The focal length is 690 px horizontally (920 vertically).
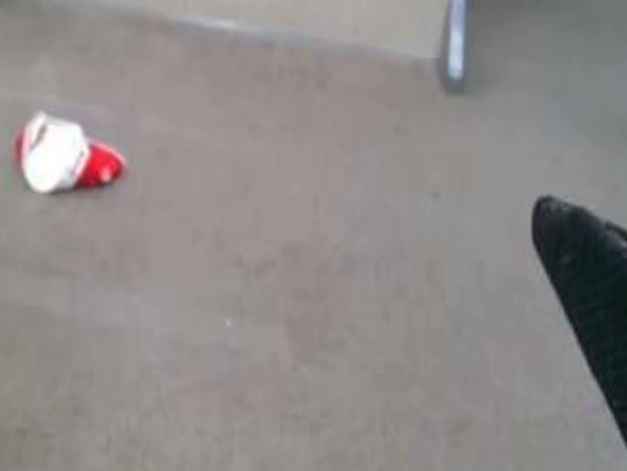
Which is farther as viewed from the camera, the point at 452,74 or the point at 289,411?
the point at 452,74

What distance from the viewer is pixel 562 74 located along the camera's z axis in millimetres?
1617

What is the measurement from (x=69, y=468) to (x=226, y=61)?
2.921ft

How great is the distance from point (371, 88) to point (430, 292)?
0.563 meters

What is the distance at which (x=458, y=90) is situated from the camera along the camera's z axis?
1.433 meters

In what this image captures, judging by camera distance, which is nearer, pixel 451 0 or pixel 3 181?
pixel 3 181

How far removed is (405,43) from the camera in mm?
1545

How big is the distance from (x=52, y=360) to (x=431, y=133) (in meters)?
0.782

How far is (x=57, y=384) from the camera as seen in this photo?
2.194 feet

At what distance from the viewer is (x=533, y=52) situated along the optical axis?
1.696m

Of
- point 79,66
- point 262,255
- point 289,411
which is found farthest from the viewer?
point 79,66

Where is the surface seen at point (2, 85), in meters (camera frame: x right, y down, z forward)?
(-0.553, -0.201, 1.148)

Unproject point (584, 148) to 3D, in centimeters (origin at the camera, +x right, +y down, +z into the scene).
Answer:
(46.1, -11.5, 131.3)

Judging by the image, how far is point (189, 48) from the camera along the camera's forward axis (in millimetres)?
1398

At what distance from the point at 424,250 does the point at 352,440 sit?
0.315m

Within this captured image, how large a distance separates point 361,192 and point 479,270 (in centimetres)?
19.6

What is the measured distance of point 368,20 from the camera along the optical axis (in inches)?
60.15

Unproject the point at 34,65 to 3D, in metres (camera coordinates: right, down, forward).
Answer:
(-0.524, -0.241, 1.226)

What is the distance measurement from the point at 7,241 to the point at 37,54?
54.8cm

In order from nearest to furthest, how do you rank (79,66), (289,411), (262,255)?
(289,411) < (262,255) < (79,66)

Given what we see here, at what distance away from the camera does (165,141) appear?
108.8 cm

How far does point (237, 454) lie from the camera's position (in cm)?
65.5

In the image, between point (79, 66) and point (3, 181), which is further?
point (79, 66)
